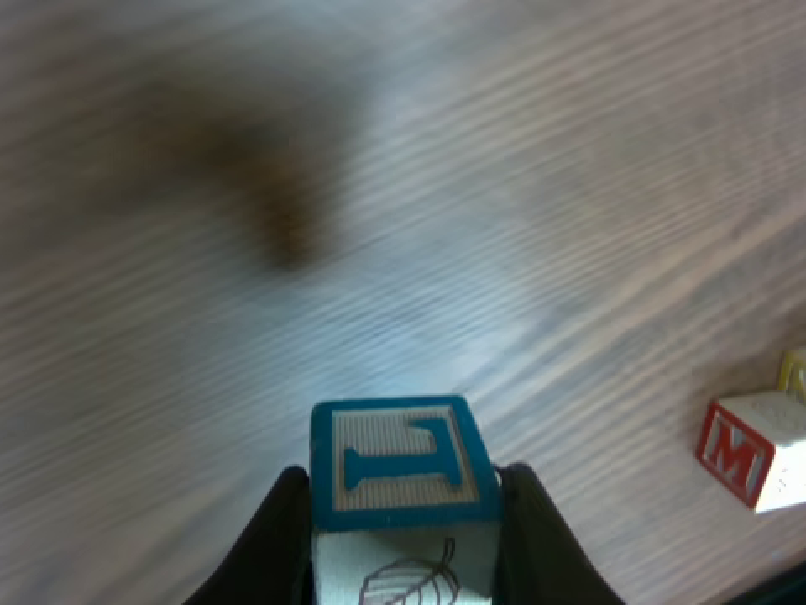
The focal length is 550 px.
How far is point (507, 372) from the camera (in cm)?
18.0
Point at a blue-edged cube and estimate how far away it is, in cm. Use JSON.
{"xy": [405, 489], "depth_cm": 8.6}
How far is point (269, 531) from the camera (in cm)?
7.1
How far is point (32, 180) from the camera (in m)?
0.126
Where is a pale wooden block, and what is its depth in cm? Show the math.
Pixel: (771, 446)
Endpoints: (739, 497), (796, 402)
Apparent size = √((796 - 739)² + (497 - 402)²) = 111 px
True size ≈ 4.1 cm
Depth = focal length × true size / apparent size = 550 × 4.1 / 111 = 20.3 cm
